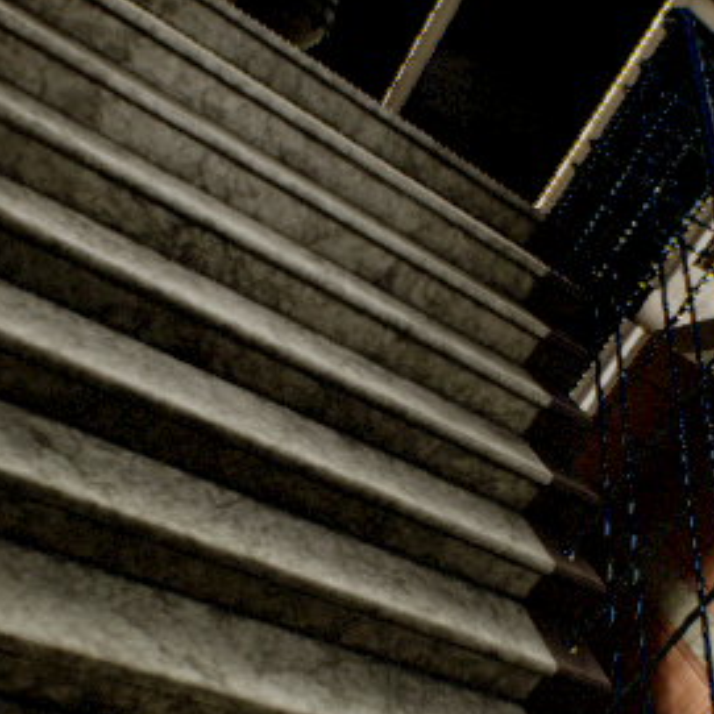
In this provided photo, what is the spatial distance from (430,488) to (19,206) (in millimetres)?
1385

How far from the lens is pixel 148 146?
2795mm

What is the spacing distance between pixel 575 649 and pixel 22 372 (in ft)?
5.84

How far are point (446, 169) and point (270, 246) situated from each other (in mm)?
1186

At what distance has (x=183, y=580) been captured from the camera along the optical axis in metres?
2.04

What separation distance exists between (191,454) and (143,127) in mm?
1111

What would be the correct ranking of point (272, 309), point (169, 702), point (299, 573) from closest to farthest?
point (169, 702) < point (299, 573) < point (272, 309)

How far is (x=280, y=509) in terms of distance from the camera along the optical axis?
234 cm

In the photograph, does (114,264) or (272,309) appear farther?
(272,309)

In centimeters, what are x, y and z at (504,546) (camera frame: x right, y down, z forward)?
(46, 59, 252)

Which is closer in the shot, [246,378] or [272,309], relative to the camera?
[246,378]

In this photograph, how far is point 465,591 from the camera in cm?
250

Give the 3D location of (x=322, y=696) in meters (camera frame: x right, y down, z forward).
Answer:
(-0.08, 0.83, 1.97)

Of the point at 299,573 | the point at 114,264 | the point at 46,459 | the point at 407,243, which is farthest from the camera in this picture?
the point at 407,243

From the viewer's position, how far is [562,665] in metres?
2.39

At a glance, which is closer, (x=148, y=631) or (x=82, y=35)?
(x=148, y=631)

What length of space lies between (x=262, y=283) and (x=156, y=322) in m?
0.43

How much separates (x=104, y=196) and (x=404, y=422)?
1.10 m

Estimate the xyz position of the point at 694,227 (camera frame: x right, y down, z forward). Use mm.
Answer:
(2682, -981, 6720)

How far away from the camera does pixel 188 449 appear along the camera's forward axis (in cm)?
224

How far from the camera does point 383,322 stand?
2.81 metres

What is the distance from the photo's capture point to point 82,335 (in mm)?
2235

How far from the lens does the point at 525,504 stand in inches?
113
